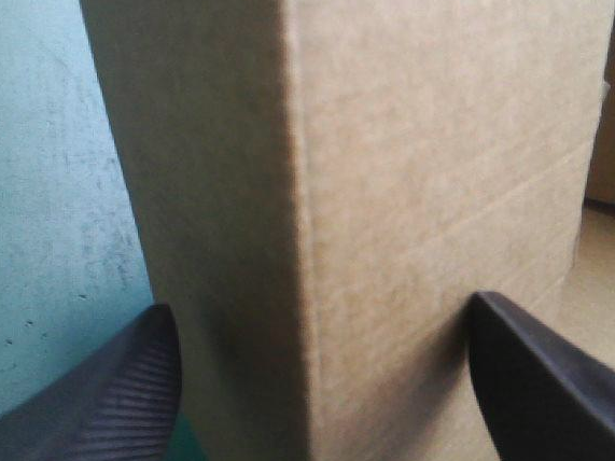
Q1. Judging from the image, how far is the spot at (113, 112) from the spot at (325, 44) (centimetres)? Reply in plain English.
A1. The spot at (325, 44) lies at a distance from the spot at (113, 112) of about 8.8 cm.

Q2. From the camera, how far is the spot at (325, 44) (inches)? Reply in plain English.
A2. In camera coordinates, the spot at (325, 44) has a depth of 2.6 in.

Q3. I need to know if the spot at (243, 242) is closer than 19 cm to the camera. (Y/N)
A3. Y.

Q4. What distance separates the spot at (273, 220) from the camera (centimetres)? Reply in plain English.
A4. Looking through the camera, the spot at (273, 220) is about 7.9 cm away.

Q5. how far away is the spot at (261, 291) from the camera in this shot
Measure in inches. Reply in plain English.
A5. In this image, the depth of the spot at (261, 291) is roughly 3.6 in.

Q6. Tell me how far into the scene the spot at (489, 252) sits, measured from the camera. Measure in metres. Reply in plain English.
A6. Measured from the camera, the spot at (489, 252) is 0.118 m away.

